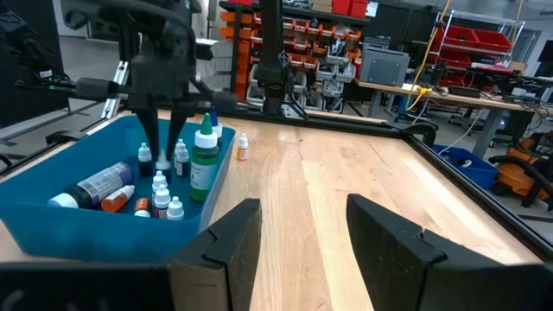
**From the fingertips, how far forward (along the gripper axis) is the tray at column 52, row 225?**
0.099 meters ahead.

**The tray at column 52, row 225, left of the hand or right of it?**
The answer is left.

